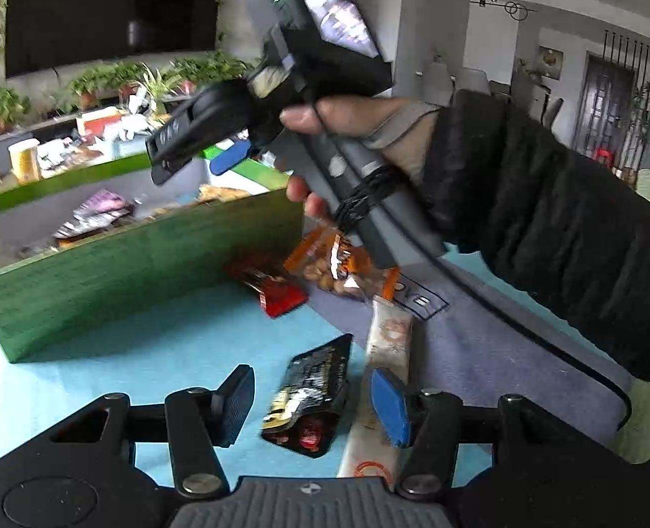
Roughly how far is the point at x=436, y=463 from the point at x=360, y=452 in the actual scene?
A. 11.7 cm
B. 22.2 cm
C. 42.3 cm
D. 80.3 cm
A.
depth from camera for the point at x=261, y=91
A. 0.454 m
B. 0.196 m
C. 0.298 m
B.
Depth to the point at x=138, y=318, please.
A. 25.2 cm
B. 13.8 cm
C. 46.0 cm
A.
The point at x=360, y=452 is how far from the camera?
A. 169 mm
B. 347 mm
A.
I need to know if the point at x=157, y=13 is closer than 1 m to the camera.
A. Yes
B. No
B.
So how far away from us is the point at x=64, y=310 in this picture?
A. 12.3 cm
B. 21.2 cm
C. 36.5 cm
B.
